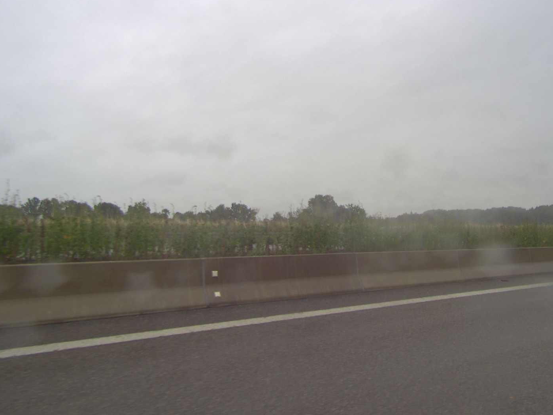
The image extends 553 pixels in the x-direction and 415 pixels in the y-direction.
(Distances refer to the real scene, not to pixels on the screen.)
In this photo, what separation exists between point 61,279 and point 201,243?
8.01 feet

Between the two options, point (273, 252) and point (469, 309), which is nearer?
point (469, 309)

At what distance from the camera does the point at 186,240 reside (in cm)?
702

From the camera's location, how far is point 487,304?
6.78m

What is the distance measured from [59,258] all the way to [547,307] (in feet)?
26.8

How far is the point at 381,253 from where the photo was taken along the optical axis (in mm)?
8923

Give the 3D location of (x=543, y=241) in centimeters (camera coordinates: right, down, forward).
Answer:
(968, 120, 1401)

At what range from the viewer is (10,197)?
6243 mm

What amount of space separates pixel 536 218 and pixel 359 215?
8.33 m

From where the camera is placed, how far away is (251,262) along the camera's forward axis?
7.25 metres

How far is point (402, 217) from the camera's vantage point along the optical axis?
443 inches

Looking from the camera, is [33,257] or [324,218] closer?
[33,257]

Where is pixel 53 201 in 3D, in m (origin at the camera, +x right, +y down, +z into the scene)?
(-3.86, -0.10, 6.78)

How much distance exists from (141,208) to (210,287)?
7.30 ft

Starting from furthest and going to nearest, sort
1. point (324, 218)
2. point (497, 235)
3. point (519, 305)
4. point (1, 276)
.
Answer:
point (497, 235) > point (324, 218) > point (519, 305) > point (1, 276)

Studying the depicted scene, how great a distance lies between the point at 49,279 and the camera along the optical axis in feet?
18.3

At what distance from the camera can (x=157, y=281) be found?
631 cm

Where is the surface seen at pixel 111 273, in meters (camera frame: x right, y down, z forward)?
(-2.55, 0.99, 6.01)

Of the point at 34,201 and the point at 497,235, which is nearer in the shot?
the point at 34,201

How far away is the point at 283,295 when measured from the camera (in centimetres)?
731

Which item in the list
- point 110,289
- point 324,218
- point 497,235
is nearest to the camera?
point 110,289

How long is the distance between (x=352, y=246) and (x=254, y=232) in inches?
101

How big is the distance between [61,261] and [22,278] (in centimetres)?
52
